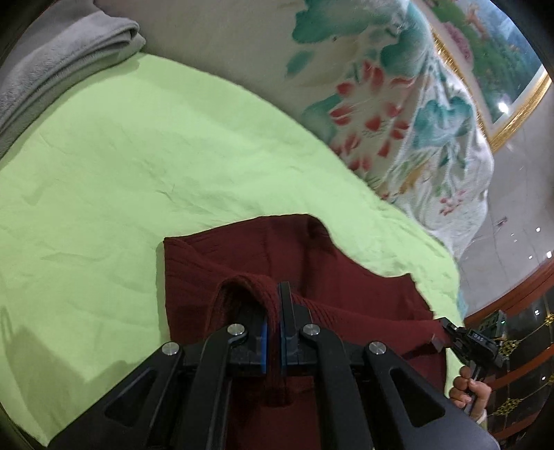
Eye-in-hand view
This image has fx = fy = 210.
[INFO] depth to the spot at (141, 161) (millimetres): 174
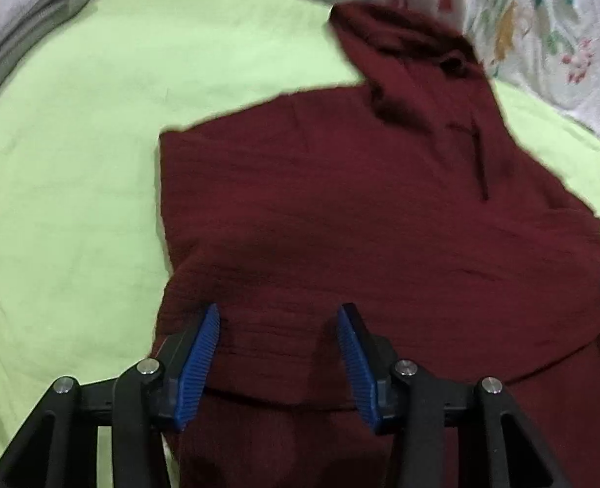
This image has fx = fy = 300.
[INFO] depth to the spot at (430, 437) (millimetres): 51
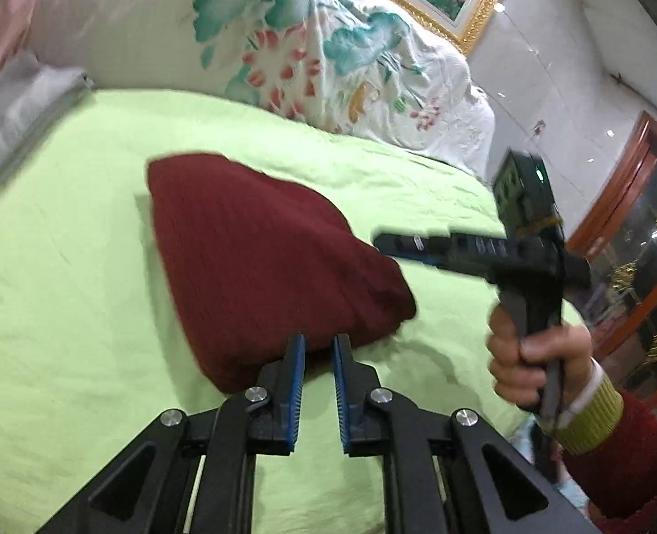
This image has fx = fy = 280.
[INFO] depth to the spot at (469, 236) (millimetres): 156
